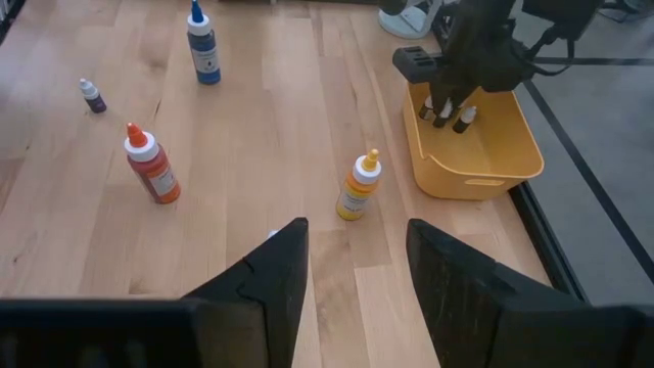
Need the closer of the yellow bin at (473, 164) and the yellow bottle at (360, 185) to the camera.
The yellow bottle
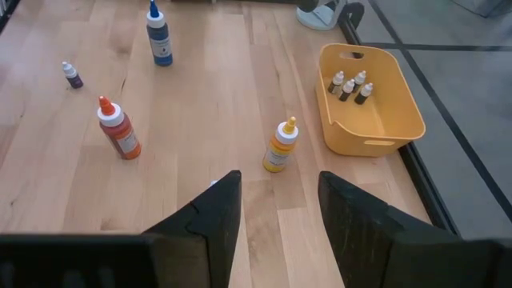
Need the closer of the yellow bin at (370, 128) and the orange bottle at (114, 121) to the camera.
The orange bottle
